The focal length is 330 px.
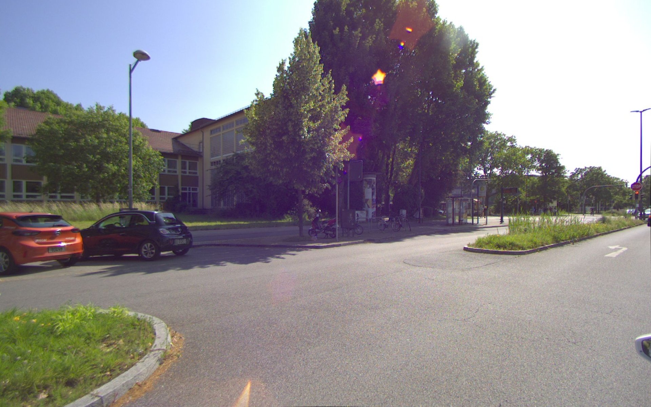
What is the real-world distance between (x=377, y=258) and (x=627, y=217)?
2998 cm

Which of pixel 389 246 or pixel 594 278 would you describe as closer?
pixel 594 278

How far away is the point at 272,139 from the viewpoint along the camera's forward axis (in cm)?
1367

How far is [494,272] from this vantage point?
7222 millimetres

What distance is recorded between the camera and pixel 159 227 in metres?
9.60

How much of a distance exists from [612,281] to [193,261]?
31.1 feet

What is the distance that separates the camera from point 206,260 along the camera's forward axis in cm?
909

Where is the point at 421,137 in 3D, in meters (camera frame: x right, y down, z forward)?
(10.34, -7.28, 36.99)

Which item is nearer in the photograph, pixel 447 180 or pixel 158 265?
pixel 158 265

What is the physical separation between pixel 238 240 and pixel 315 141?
5272 mm

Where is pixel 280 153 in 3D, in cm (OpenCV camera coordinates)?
(-185, -200, 1310)

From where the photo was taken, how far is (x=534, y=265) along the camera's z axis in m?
8.17

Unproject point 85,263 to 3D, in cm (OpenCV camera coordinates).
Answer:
(-641, 147, 885)

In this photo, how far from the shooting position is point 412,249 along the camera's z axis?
10991 mm

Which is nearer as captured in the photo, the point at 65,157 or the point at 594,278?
the point at 594,278

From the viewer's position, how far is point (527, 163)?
7333 cm

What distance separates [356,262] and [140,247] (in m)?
6.27

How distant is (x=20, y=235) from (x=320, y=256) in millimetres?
7199

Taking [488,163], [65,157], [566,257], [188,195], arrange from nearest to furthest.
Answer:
[566,257]
[65,157]
[188,195]
[488,163]

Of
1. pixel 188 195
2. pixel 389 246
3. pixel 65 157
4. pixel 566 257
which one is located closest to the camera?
pixel 566 257

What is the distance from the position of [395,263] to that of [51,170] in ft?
87.4

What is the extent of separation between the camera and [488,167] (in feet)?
246

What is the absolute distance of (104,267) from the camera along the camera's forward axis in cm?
805
